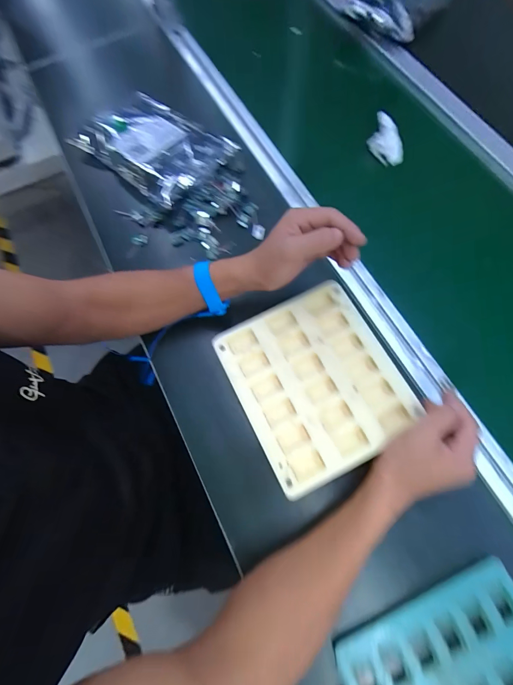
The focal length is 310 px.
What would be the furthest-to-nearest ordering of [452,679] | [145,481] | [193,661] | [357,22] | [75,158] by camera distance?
1. [357,22]
2. [75,158]
3. [145,481]
4. [452,679]
5. [193,661]

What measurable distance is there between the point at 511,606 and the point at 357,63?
1.007m

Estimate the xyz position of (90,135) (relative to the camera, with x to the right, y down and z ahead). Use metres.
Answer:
(-0.282, -0.351, 0.523)

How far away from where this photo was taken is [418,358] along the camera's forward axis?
41.5cm

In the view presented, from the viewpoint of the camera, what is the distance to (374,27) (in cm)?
61.8

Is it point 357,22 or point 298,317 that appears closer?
point 298,317

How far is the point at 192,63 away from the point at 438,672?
999mm

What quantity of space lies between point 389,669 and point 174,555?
11.51 inches

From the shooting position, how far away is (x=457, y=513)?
362 mm

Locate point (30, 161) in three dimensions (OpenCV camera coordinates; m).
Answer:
(-0.497, -0.399, 0.680)

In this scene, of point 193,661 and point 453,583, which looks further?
point 453,583

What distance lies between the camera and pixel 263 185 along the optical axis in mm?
521

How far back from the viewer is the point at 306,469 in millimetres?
331

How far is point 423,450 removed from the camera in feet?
1.030

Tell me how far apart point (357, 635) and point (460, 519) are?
169mm

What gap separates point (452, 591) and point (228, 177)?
0.626 meters

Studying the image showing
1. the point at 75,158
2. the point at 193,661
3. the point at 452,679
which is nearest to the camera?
the point at 193,661

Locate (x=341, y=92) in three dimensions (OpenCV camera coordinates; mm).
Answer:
(246, -719, 888)

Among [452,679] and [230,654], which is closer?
[230,654]

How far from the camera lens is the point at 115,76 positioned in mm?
1047

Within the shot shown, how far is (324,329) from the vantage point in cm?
38.0

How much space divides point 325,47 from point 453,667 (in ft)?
3.523

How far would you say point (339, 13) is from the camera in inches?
25.02
